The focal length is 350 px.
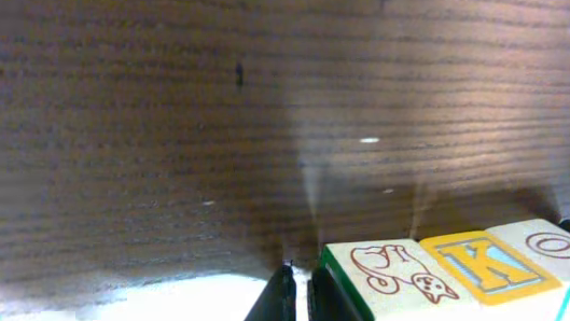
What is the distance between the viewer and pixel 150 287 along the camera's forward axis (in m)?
0.09

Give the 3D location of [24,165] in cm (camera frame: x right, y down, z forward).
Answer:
(-5.3, 0.1, 7.3)

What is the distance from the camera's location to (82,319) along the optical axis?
0.09 metres

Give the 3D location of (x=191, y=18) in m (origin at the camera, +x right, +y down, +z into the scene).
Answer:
(-0.019, -0.029, 0.072)

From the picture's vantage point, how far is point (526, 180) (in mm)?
116

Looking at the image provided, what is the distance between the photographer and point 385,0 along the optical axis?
81mm

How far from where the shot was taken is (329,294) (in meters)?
0.07

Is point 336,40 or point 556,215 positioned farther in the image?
point 556,215

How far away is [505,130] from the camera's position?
10.5cm

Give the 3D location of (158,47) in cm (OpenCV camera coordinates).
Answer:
(-2.5, -2.3, 7.2)

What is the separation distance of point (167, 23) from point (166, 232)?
4.8cm

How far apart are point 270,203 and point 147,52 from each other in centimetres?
4.5

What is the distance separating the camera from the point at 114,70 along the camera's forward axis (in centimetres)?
7.1

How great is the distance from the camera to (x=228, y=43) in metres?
0.07

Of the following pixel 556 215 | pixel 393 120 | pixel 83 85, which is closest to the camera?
pixel 83 85

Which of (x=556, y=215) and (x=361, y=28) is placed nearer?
(x=361, y=28)

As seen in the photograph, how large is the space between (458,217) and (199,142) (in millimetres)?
86

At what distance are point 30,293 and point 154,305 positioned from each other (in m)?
0.03

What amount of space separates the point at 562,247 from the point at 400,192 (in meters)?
0.06

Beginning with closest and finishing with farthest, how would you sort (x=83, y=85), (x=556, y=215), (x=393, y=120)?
1. (x=83, y=85)
2. (x=393, y=120)
3. (x=556, y=215)

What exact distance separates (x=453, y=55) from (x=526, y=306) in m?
0.07

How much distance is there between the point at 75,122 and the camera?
73mm

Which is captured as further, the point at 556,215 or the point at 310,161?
the point at 556,215
